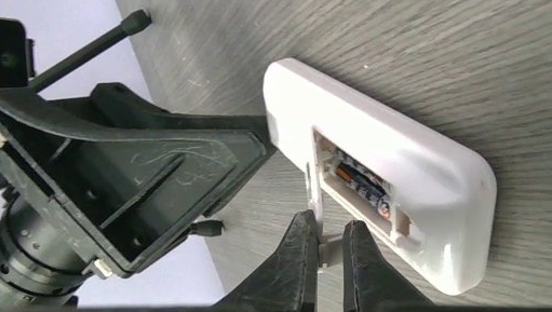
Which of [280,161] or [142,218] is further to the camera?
[280,161]

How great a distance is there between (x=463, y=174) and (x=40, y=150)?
0.614 ft

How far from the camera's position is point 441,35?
0.13 meters

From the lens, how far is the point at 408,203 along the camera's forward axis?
139mm

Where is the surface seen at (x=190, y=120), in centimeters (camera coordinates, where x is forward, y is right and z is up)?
(25.9, -4.4, 1.9)

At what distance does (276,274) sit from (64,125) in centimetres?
16.1

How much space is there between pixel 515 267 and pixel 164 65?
0.43m

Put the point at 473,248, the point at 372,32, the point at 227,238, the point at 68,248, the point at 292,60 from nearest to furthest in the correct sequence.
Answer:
the point at 473,248
the point at 372,32
the point at 292,60
the point at 68,248
the point at 227,238

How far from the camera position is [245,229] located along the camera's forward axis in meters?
0.42

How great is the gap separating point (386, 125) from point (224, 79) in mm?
203

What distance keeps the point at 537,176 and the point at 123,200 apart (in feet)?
0.60

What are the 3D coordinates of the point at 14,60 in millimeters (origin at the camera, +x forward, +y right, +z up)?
(276, -140, 51)

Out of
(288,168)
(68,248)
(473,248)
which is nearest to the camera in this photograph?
(473,248)

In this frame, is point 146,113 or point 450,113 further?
point 146,113

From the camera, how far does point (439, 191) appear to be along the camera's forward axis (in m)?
0.13

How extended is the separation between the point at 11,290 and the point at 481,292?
0.794 ft

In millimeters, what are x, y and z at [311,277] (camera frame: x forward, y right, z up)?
(93, 7, -25)

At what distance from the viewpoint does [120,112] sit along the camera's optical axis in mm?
267

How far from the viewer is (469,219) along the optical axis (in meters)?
0.12

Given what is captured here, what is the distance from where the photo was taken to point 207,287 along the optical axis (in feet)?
2.44

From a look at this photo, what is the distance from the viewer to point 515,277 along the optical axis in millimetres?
134

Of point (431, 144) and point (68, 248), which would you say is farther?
point (68, 248)

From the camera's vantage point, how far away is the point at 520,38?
0.354 feet
